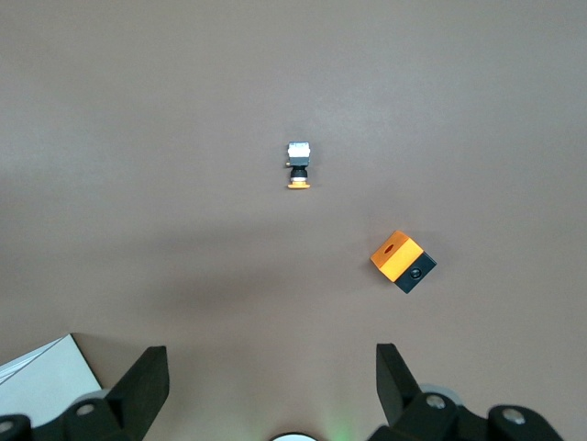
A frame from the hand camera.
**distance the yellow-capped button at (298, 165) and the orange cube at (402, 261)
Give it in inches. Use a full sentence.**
The Euclidean distance from the yellow-capped button at (298, 165) to the orange cube at (402, 261) measures 9 inches.

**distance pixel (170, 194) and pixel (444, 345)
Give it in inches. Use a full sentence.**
The Euclidean distance from pixel (170, 194) to pixel (444, 345) measures 23 inches.

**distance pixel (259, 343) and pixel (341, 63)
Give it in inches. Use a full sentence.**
The Euclidean distance from pixel (259, 343) to pixel (341, 63) measures 21 inches.

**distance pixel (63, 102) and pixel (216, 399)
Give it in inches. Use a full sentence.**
The Euclidean distance from pixel (63, 102) to pixel (216, 399) measures 24 inches.

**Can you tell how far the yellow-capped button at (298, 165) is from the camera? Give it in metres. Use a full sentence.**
The depth of the yellow-capped button at (298, 165) is 0.60 metres.

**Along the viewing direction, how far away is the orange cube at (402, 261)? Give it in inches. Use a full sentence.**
The distance from the camera to the orange cube at (402, 261) is 23 inches.

